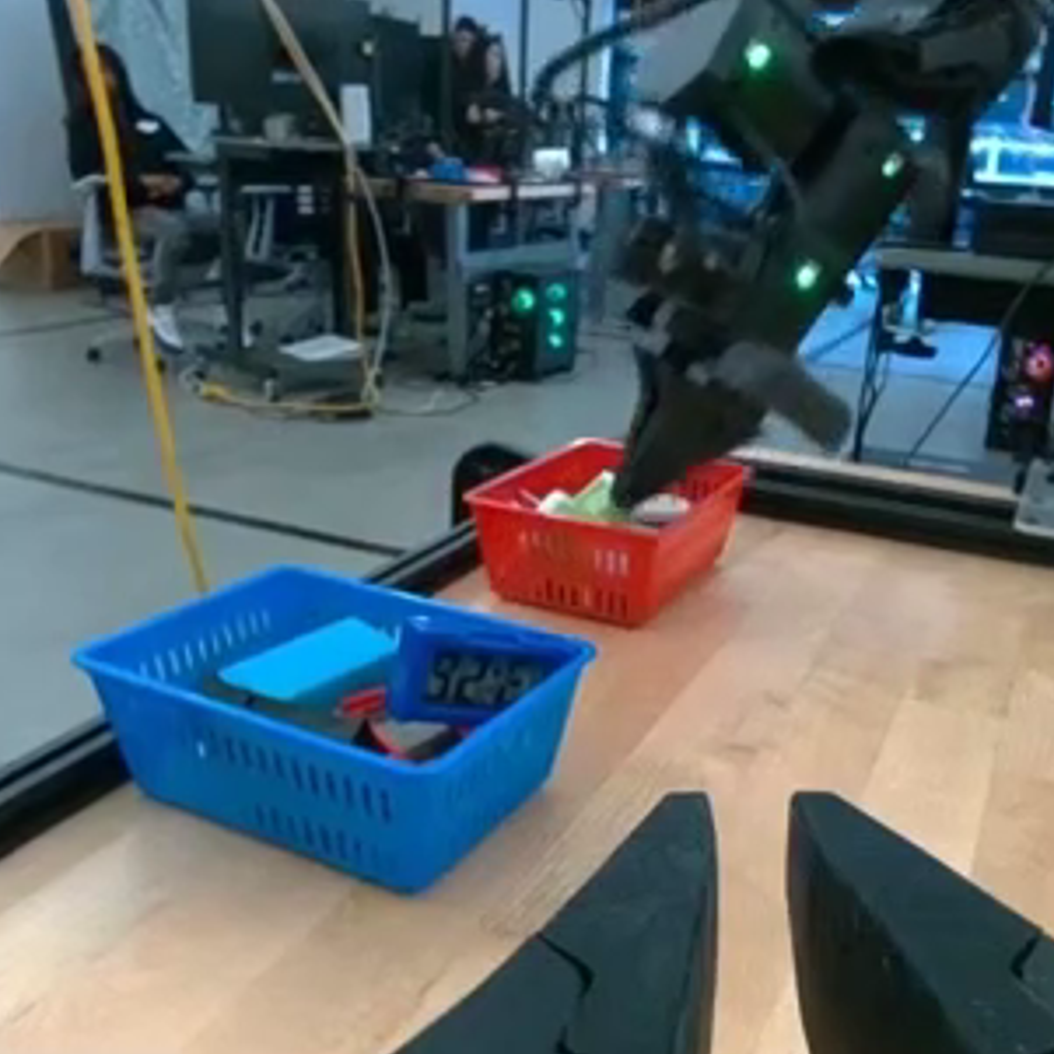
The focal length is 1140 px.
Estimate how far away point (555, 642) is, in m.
0.420
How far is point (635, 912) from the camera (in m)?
0.078
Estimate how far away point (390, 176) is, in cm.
407.4
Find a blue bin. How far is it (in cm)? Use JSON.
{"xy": [376, 814], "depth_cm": 35.5}
